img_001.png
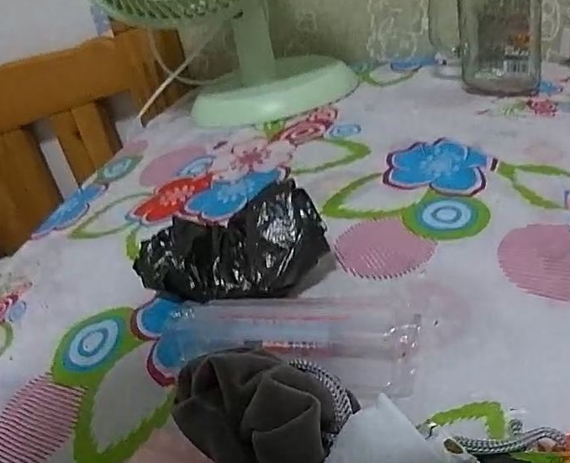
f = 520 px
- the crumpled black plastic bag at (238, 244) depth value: 25 cm
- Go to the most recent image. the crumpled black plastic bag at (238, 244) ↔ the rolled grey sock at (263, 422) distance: 13 cm
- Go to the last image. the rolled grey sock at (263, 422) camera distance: 13 cm
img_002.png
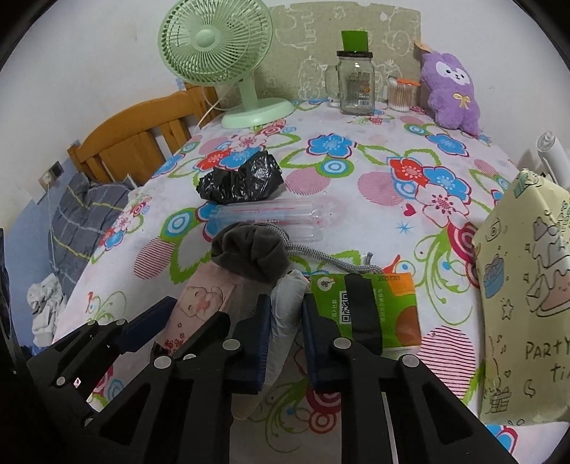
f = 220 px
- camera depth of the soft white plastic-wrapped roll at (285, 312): 11 cm
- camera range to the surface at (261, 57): 31 cm
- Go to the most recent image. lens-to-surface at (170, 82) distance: 51 cm
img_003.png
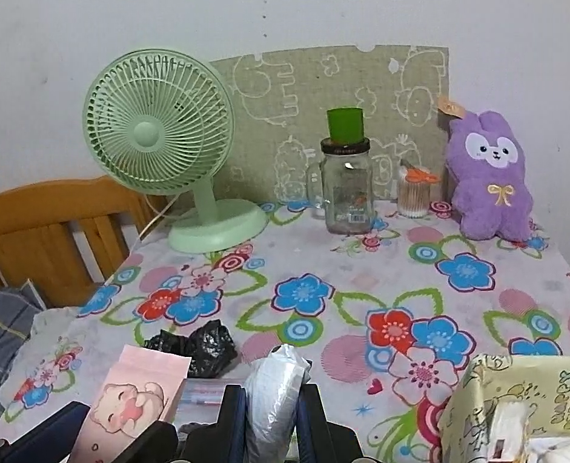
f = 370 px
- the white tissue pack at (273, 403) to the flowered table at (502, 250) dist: 50 cm
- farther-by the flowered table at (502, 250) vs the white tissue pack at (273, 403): 38 cm
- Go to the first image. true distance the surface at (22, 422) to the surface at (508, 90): 45 cm
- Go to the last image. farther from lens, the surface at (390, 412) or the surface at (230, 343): the surface at (230, 343)
